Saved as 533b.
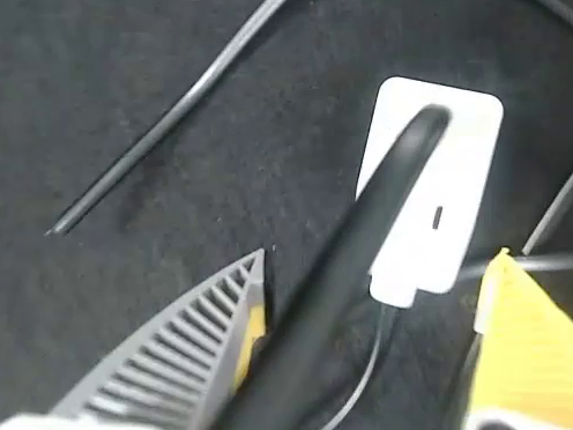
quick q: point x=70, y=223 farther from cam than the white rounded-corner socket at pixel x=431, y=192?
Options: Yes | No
Yes
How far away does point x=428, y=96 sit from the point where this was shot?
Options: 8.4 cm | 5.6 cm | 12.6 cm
12.6 cm
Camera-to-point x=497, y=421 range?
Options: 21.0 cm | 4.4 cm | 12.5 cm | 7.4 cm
7.4 cm
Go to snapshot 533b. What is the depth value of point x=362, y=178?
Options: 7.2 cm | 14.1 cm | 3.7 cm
14.1 cm
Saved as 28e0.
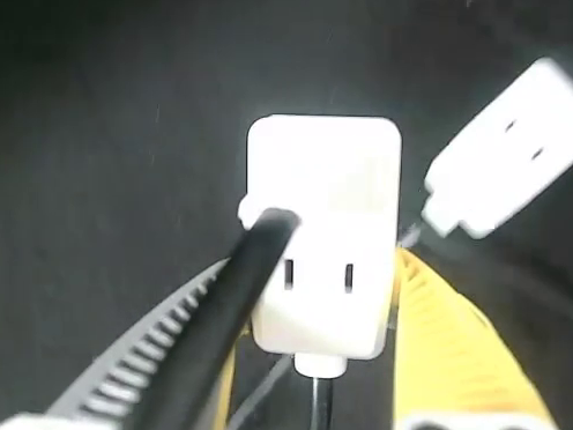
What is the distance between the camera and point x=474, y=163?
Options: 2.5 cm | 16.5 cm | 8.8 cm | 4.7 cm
16.5 cm
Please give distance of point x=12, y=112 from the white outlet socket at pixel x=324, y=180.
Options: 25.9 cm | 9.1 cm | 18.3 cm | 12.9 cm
18.3 cm
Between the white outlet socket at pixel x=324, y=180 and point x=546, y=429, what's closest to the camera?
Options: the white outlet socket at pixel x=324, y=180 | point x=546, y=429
point x=546, y=429
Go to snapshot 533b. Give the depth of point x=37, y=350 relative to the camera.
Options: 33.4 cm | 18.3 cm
18.3 cm
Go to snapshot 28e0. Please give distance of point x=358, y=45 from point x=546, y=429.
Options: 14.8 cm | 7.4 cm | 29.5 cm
14.8 cm
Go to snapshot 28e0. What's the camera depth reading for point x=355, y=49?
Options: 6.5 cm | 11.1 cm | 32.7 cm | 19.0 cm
19.0 cm
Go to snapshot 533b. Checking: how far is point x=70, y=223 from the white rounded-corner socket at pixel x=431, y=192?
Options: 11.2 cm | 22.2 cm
11.2 cm
